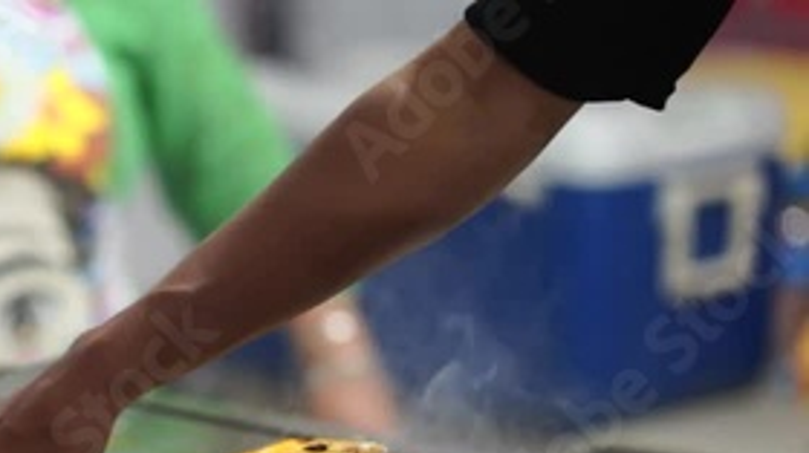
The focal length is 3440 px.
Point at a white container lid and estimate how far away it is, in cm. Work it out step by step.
Pixel: (579, 142)
Opposite edges: (261, 90), (781, 142)
Span in pixels = √((781 - 261)² + (142 - 90)²) = 523 px
Actual span ≈ 57.8 cm
Depth = focal length · actual span / span in pixels = 3440 · 57.8 / 523 = 380.2 cm
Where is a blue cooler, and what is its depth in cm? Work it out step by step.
Pixel: (599, 272)
Opposite edges: (400, 388), (781, 168)
Span in pixels = √((781 - 400)² + (388 - 168)²) = 440 px
Actual span ≈ 48.1 cm
Depth = focal length · actual span / span in pixels = 3440 · 48.1 / 440 = 376.1 cm
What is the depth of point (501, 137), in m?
1.74
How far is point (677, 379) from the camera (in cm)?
391.4
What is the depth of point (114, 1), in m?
2.75
